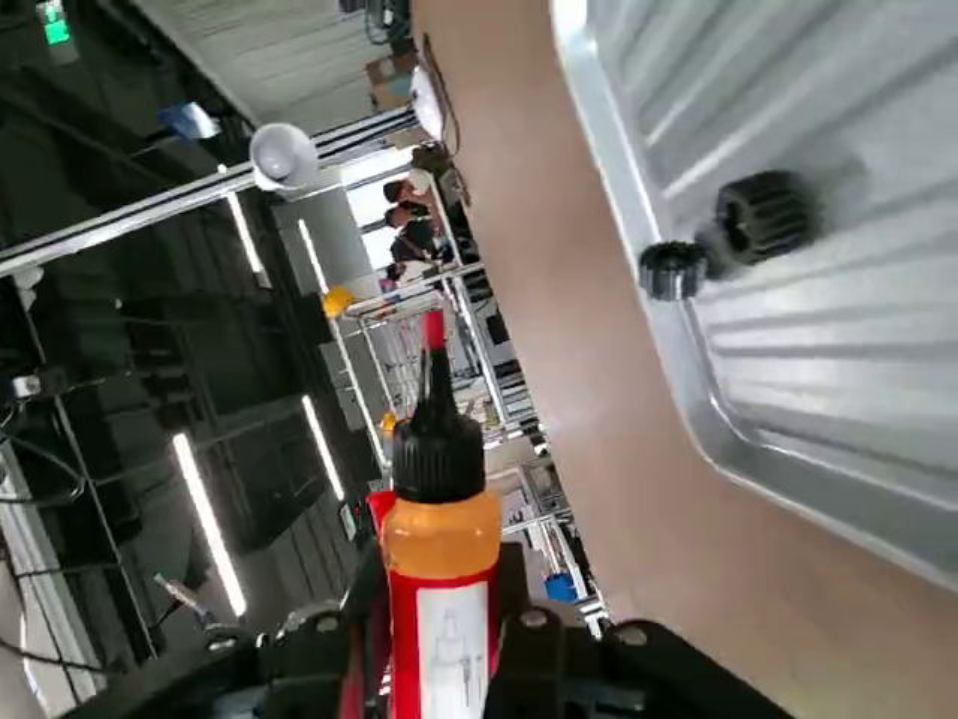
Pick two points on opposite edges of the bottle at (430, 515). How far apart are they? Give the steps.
Real span ≈ 2.5 cm
Endpoints: (386, 515), (500, 515)
Span in the image = 500 − 386 = 114 px
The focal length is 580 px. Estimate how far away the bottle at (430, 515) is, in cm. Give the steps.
Distance = focal length × real span ÷ span in the image = 580 × 2.5 ÷ 114 = 12.7 cm
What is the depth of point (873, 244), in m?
0.117
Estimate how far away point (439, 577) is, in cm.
11.9
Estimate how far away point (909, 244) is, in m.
0.108
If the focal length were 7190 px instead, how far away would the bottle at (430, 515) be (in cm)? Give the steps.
Distance = focal length × real span ÷ span in the image = 7190 × 2.5 ÷ 114 = 157.7 cm
